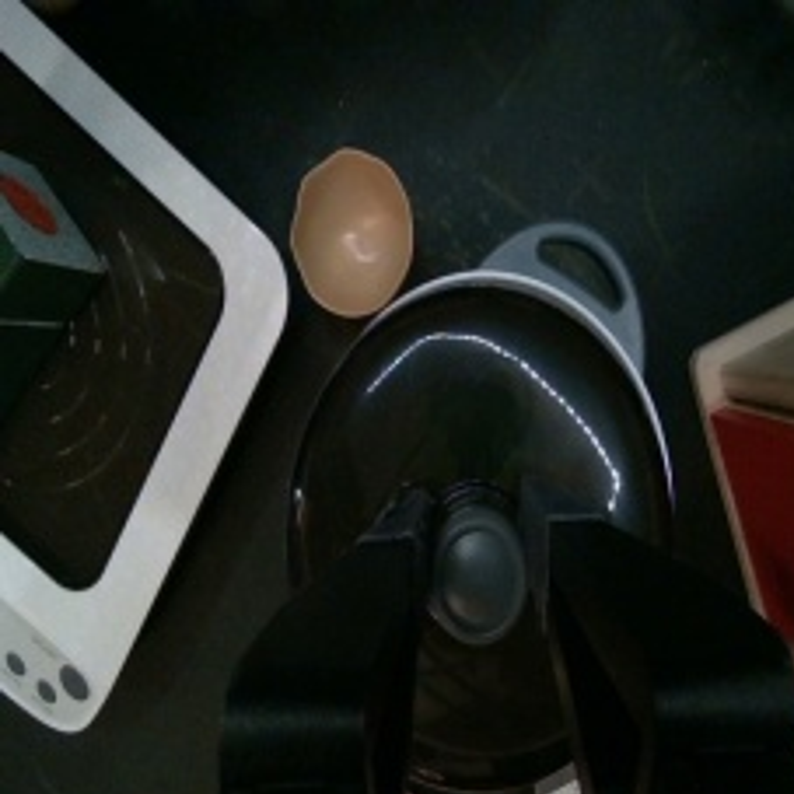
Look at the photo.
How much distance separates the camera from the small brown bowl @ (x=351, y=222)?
Around 206 mm

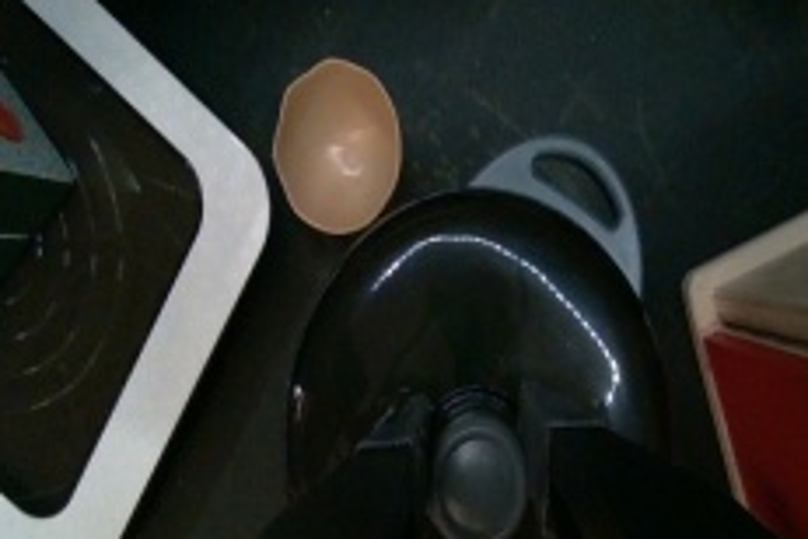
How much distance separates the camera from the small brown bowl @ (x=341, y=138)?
Around 198 mm

